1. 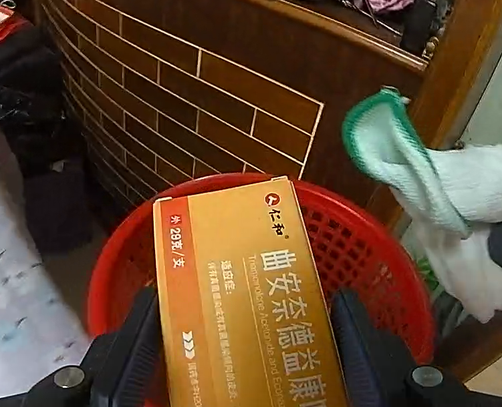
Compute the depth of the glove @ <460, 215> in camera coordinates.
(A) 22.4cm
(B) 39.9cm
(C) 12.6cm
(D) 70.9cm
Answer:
(C)
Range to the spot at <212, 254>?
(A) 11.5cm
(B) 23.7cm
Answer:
(A)
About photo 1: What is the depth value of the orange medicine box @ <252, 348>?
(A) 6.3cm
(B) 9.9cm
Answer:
(B)
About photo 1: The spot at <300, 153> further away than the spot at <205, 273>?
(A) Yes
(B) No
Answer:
(A)
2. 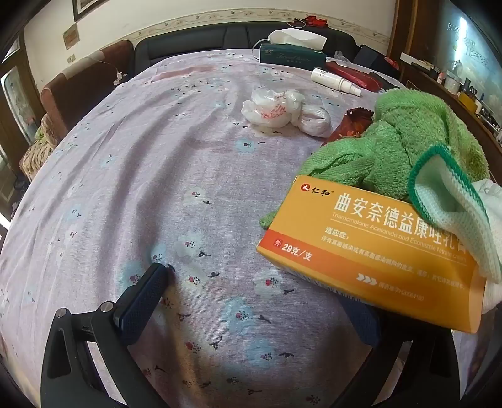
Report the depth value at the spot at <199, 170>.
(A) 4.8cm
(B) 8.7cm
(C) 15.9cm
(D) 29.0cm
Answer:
(C)
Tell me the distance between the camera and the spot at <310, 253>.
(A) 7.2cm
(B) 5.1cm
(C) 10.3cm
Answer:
(A)
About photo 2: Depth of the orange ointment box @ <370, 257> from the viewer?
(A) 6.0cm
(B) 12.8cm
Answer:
(A)
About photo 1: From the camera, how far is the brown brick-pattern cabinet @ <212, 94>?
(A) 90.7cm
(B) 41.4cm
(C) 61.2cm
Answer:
(C)
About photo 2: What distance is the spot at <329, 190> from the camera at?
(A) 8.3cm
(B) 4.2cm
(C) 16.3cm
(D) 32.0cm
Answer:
(A)
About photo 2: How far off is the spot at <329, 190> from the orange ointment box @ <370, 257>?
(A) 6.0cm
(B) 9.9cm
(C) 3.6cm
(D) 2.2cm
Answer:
(C)
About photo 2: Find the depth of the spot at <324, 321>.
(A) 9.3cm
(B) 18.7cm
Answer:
(A)
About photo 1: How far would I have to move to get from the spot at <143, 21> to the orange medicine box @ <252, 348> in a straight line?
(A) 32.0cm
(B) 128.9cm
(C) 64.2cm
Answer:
(C)
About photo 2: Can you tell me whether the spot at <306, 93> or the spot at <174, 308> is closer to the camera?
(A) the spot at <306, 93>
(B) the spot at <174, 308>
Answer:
(B)
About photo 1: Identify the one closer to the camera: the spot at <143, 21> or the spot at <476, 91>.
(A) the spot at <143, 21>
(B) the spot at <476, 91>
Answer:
(B)
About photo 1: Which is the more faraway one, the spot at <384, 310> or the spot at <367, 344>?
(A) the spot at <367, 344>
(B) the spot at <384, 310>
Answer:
(B)
